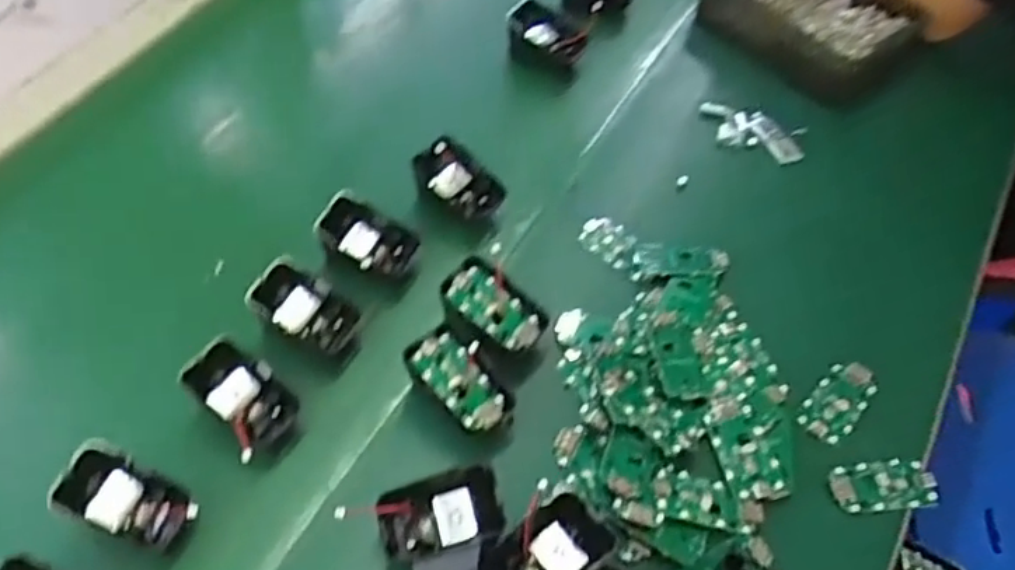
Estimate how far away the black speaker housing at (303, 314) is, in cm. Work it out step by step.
Edges: (257, 278), (353, 347)
Actual size ≈ 7.9 cm
Size in the image = sqrt((353 - 257)^2 + (347 - 278)^2) = 118 px
Focal length ≈ 820 px
Depth = focal length * actual size / size in the image = 820 * 7.9 / 118 = 54.9 cm
